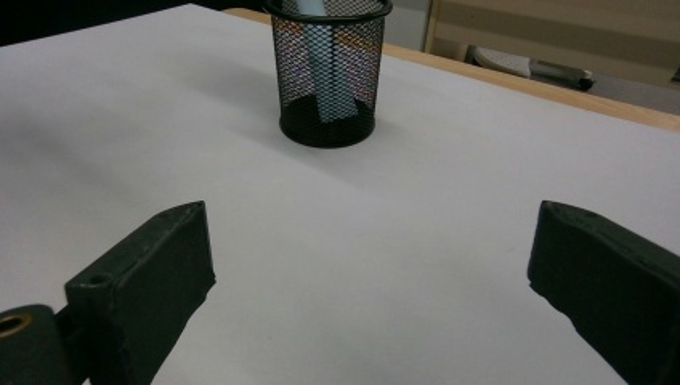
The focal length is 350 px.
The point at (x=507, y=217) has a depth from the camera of 0.226 meters.
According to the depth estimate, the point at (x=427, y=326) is 0.168 meters from the camera.
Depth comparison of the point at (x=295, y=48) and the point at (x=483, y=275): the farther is the point at (x=295, y=48).
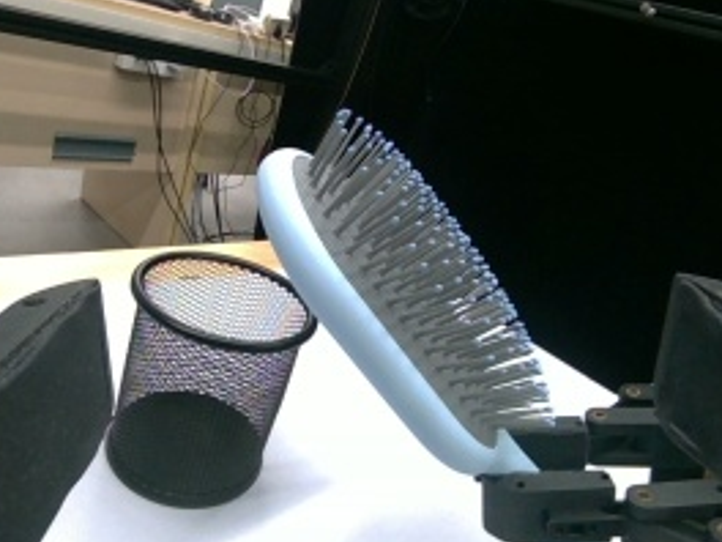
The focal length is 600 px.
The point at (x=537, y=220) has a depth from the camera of 1.373 meters.
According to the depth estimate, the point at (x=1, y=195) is 1.890 meters from the camera.
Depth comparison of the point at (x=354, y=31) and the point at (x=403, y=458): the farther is the point at (x=354, y=31).
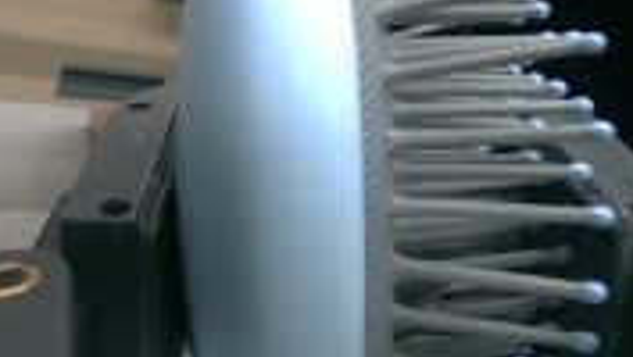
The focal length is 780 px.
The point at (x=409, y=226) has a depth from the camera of 0.090 meters.
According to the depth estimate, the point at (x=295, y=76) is 0.075 meters from the camera.
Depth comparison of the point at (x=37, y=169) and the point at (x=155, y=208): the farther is the point at (x=37, y=169).
